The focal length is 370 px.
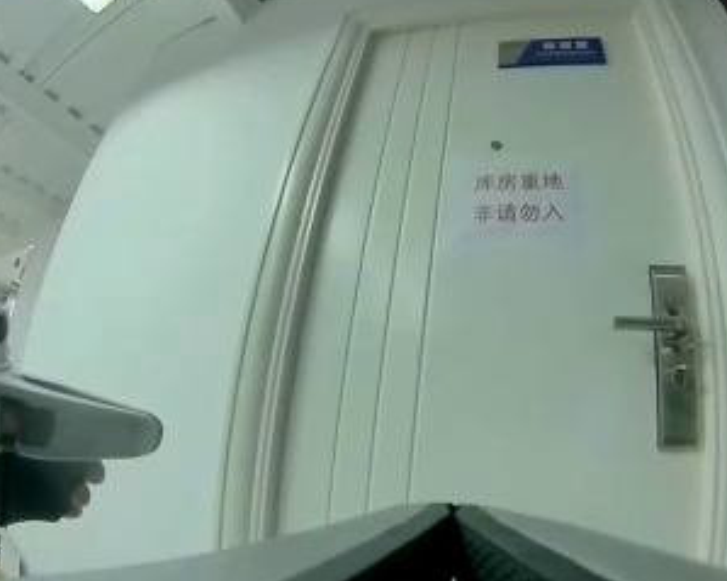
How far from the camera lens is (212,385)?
0.833 metres

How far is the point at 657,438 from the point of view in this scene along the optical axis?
446 millimetres

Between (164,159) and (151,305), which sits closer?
(151,305)

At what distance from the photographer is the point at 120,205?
1.343 meters

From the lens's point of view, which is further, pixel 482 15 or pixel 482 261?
pixel 482 15

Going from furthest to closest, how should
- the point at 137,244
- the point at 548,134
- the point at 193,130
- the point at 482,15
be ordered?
the point at 193,130
the point at 137,244
the point at 482,15
the point at 548,134

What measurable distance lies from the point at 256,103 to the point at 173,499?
115.8cm

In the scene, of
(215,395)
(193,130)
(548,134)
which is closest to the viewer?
(548,134)

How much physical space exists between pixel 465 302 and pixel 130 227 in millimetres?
1191

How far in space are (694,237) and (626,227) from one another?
13.3cm

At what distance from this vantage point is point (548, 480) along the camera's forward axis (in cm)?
51.1

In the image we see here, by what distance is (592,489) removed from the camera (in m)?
0.473

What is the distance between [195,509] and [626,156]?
4.021 ft

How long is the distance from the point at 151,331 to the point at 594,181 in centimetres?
116.4

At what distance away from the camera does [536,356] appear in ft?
1.928

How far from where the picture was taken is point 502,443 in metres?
0.566

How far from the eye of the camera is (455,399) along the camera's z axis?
0.628 meters

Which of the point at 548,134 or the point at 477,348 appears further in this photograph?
the point at 548,134

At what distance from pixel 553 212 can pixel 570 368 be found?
314mm

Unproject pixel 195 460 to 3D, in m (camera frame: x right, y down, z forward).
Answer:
(-0.398, 0.378, 0.791)

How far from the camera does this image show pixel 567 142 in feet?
2.273

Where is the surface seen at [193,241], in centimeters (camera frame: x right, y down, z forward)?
(-48.3, -13.8, 103.8)

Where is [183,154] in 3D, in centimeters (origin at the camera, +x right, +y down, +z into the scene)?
(-64.0, -47.0, 124.9)
